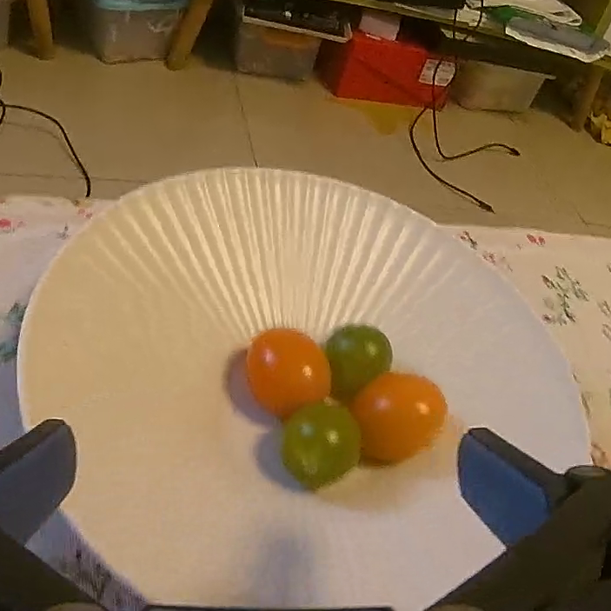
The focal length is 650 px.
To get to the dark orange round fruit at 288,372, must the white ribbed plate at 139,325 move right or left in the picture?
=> right
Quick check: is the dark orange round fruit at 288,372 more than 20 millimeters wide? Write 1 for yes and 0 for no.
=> 1
